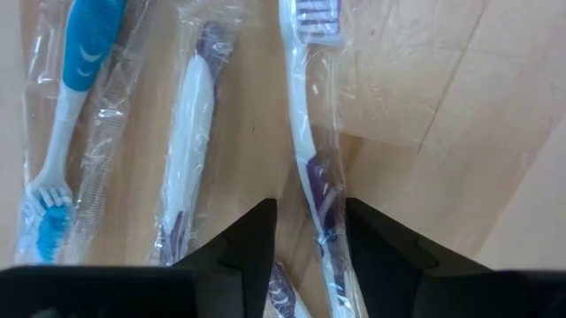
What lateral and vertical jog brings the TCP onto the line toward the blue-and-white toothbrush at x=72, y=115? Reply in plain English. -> 7.5 cm to the left and 3.8 cm up, then it's aligned.
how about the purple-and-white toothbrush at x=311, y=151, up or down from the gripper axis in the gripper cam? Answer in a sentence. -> Shift up, then it points at the purple-and-white toothbrush at x=311, y=151.
